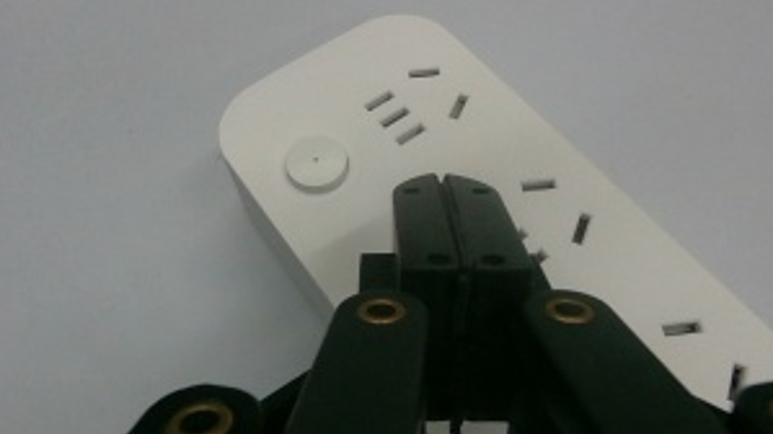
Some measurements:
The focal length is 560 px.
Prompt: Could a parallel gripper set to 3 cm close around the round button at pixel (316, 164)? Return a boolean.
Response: true

